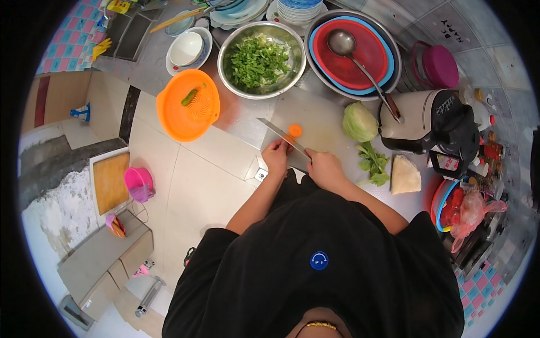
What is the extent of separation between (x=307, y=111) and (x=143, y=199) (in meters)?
1.931

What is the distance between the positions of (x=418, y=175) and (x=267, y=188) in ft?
1.995

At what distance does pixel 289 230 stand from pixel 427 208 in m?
0.770

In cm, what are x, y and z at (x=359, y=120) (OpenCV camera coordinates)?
(21.2, -13.5, 42.6)

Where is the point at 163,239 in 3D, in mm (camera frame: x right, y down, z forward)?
(-1758, 1024, 1947)

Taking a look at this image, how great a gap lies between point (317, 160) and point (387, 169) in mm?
369

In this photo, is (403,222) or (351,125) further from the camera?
(351,125)

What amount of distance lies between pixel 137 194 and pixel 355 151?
214.1cm

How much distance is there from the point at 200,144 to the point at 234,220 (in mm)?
1238

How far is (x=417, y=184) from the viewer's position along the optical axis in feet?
1.857

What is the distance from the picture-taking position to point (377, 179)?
1.869 feet

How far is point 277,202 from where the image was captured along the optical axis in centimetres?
42.4

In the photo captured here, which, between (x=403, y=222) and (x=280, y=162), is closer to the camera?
(x=403, y=222)

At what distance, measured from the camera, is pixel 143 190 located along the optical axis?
1.383 m

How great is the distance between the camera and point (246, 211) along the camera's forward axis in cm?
40.7

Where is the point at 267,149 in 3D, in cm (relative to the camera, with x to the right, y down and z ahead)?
(-4.2, -5.8, 50.2)

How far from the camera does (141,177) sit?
1.369m

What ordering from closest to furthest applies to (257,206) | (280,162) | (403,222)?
(403,222) < (257,206) < (280,162)

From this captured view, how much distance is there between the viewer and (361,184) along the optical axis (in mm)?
572

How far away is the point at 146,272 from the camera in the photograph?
190.6 cm

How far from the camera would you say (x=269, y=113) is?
1.743ft

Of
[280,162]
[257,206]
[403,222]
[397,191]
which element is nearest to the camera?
[403,222]

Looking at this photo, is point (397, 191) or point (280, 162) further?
point (397, 191)
